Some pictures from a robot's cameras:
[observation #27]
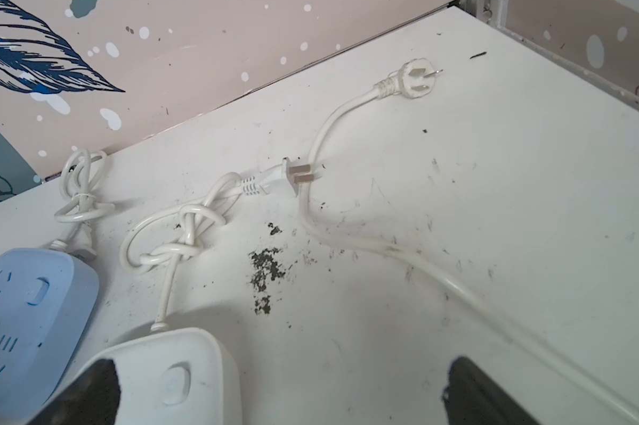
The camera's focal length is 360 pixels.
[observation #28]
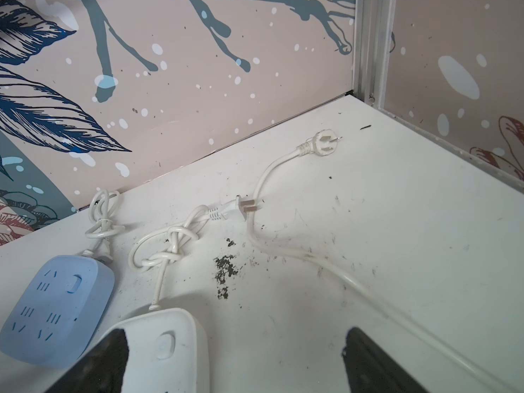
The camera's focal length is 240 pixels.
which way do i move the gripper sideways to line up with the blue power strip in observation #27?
Left.

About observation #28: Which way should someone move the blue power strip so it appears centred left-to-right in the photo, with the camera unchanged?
Right.

